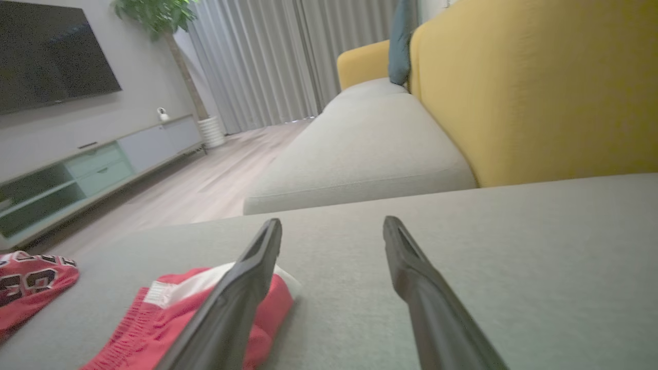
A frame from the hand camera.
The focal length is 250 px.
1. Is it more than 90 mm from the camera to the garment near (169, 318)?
Yes.
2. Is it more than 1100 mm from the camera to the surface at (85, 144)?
Yes.
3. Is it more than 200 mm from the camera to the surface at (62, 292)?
Yes.
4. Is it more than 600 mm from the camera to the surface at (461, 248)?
No.
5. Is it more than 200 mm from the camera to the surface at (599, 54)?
Yes.
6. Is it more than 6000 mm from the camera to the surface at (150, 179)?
No.
